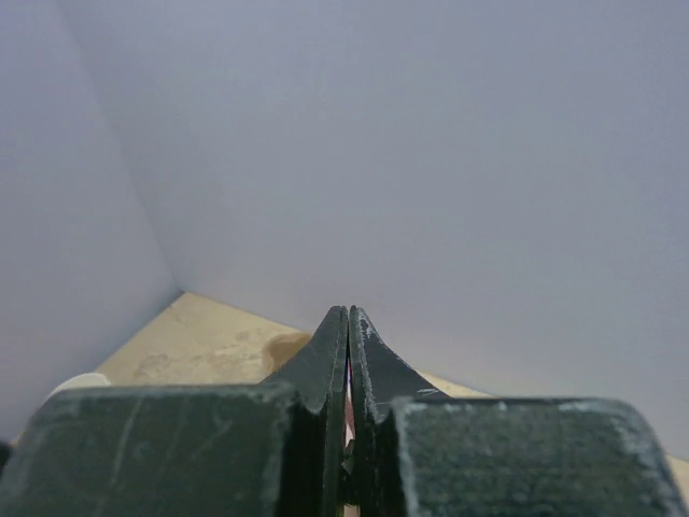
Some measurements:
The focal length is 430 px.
how far away is the spot at [128, 360] from the camera in this shot
Report lengths in millimetres.
roughly 832 mm
depth from camera for the spot at [5, 133]
Report lengths in millimetres.
roughly 640 mm
Is the spot at [453, 473] at a shallower depth than the spot at [173, 373]? Return a boolean.
true
Report the depth value at the spot at [559, 274]. Report lengths in millimetres.
roughly 523 mm
Nearer to camera: the spot at [633, 228], or the spot at [83, 171]?
the spot at [633, 228]
